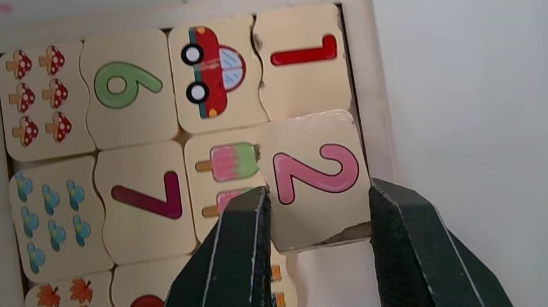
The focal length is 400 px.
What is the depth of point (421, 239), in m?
0.071
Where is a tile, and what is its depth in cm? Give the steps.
Location: (126, 66)
Edges: (121, 33), (135, 144)
Size in the image = sqrt((135 - 121)^2 + (144 - 33)^2) = 112 px
Actual size ≈ 3.7 cm
Distance = focal length * actual size / size in the image = 400 * 3.7 / 112 = 13.2 cm
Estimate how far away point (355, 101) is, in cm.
12.8
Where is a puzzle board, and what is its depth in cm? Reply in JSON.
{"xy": [126, 124], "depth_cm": 12.5}
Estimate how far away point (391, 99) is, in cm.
13.1
